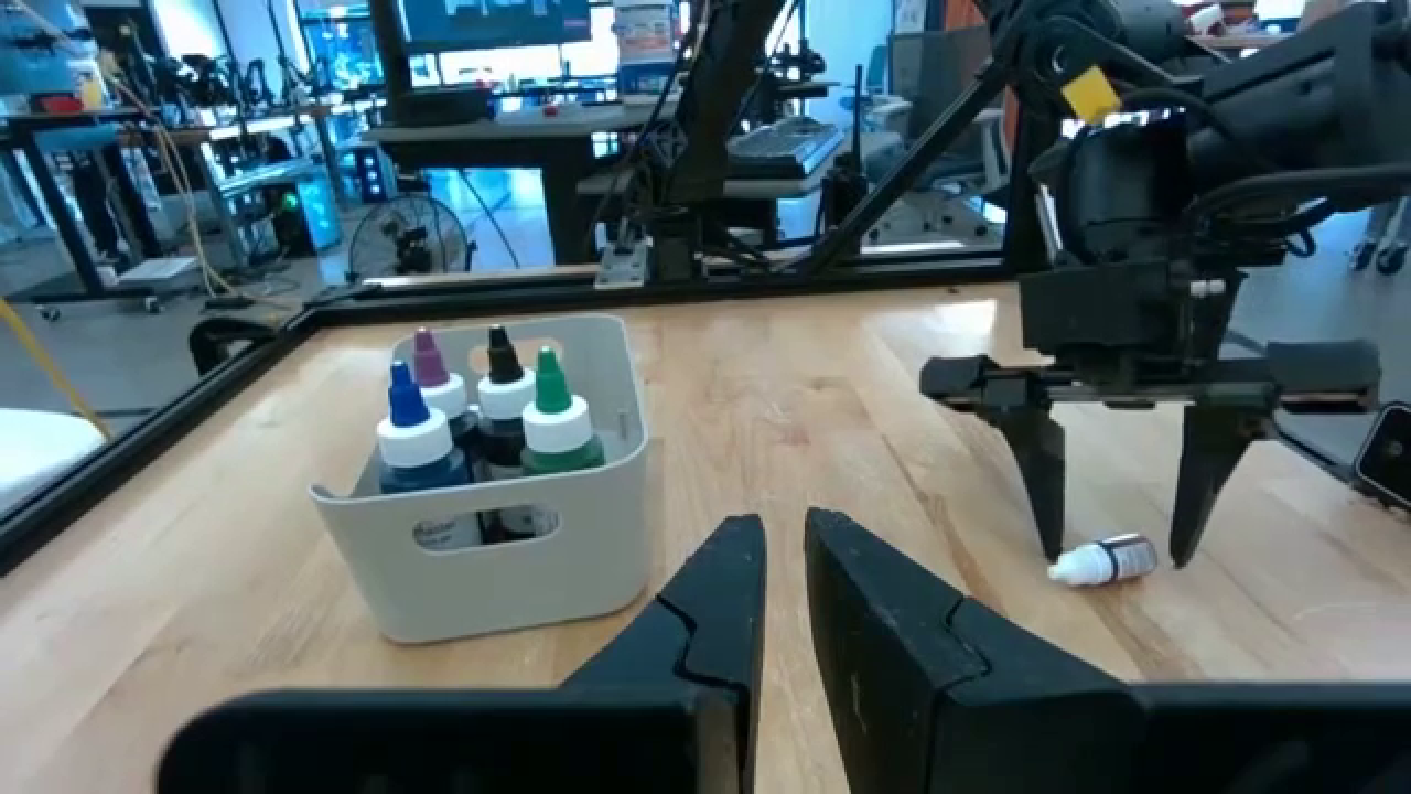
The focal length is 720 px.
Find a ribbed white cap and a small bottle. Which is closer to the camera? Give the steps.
Ribbed white cap: at (413, 448), depth: about 27.9 cm
Small bottle: at (1110, 561), depth: about 31.7 cm
Comparison: 27.9 < 31.7
Answer: ribbed white cap
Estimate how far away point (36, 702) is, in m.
0.297
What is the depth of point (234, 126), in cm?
380.3
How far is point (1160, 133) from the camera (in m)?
0.307
